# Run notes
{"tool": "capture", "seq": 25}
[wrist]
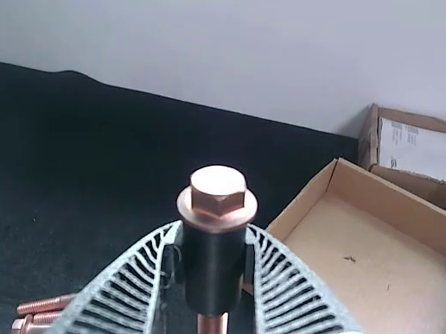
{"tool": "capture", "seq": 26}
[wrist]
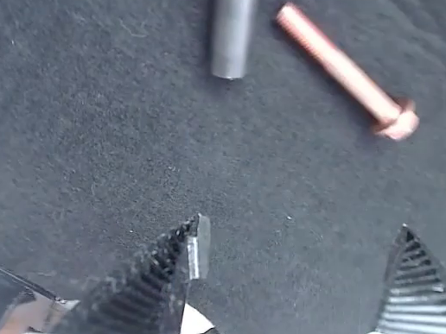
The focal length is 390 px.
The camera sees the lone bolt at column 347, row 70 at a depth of 169 mm.
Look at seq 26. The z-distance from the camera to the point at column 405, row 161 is 199 mm.
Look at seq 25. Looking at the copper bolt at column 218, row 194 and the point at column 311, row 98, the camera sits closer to the copper bolt at column 218, row 194.
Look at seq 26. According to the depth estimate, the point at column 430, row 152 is 196 mm from the camera.
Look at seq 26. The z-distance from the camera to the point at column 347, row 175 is 205 mm.
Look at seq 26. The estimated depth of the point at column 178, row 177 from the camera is 210 mm.
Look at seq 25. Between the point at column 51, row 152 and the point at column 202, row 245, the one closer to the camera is the point at column 202, row 245.
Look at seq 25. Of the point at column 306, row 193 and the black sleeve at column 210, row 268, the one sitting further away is the point at column 306, row 193.
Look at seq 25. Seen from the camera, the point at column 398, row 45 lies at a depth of 403 mm.
